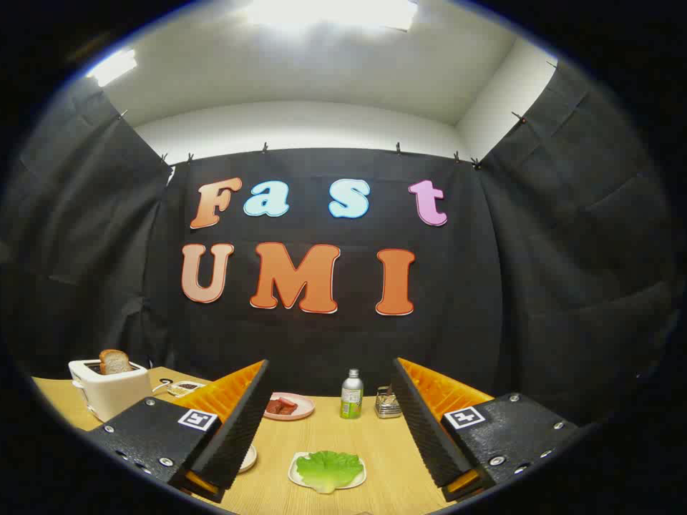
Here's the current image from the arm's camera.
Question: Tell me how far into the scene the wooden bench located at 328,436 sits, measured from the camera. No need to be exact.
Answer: 42 centimetres

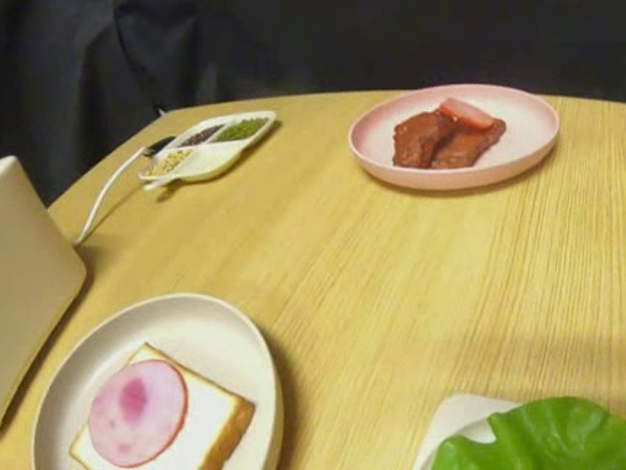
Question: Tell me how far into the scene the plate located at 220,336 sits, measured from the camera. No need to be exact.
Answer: 31 centimetres

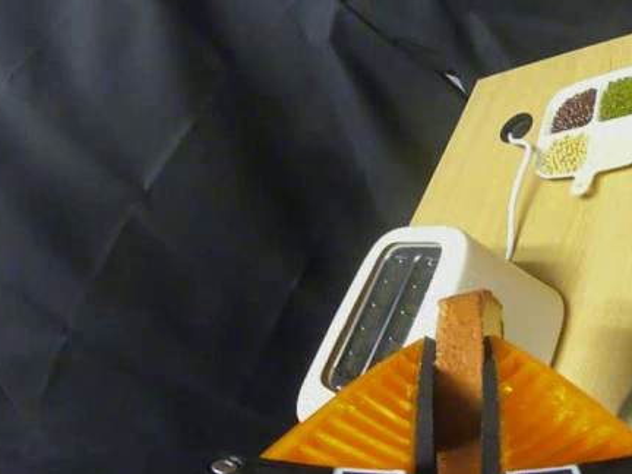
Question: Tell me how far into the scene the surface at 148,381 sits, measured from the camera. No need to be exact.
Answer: 94 centimetres

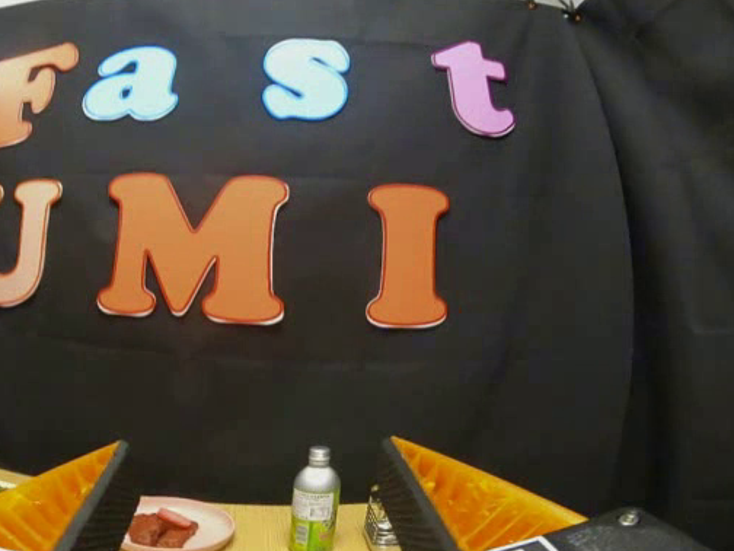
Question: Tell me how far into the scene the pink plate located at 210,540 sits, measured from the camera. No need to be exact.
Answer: 55 centimetres

